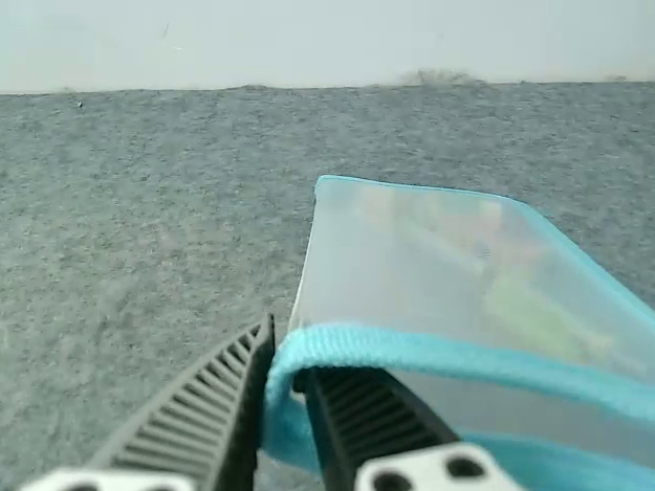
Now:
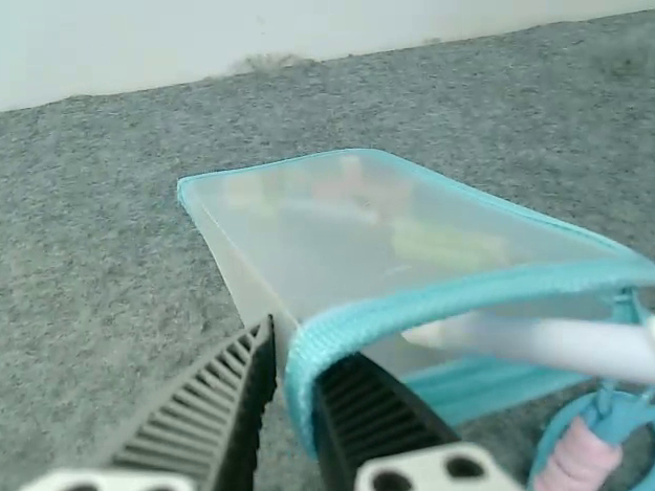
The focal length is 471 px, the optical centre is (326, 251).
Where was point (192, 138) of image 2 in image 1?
[357, 142]
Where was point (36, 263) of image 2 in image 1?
[209, 234]
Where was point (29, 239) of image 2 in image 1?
[204, 210]
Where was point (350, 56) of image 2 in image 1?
[523, 82]
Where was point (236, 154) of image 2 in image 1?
[398, 164]
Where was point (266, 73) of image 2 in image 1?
[434, 88]
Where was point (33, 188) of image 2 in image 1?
[210, 165]
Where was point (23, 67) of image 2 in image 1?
[214, 51]
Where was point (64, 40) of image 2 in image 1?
[255, 32]
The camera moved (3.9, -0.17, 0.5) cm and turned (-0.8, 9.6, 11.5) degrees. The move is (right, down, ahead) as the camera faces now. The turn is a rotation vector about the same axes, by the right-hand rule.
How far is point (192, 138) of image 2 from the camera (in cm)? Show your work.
Match in image 1: (357, 142)
Lens distortion: small
With the camera's turn undone = (357, 142) rotated by (0.8, -9.6, -11.5) degrees = (255, 138)
Disparity in x = 255 - 192 = 63 px
Pixels from centre = 255 - 326 = -71 px
Depth = (focal length * move right - pixels from centre * move ahead) / disparity = (471 * 3.9 - (-71) * 0.5) / 63 = (1836.9 - (-35.5)) / 63 = 1872.4 / 63 = 29.7 cm
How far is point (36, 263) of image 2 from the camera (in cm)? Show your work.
Match in image 1: (209, 234)
Lens distortion: small
With the camera's turn undone = (209, 234) rotated by (0.8, -9.6, -11.5) degrees = (119, 260)
Disparity in x = 119 - 36 = 83 px
Pixels from centre = 119 - 326 = -207 px
Depth = (focal length * move right - pixels from centre * move ahead) / disparity = (471 * 3.9 - (-207) * 0.5) / 83 = (1836.9 - (-103.5)) / 83 = 1940.4 / 83 = 23.4 cm
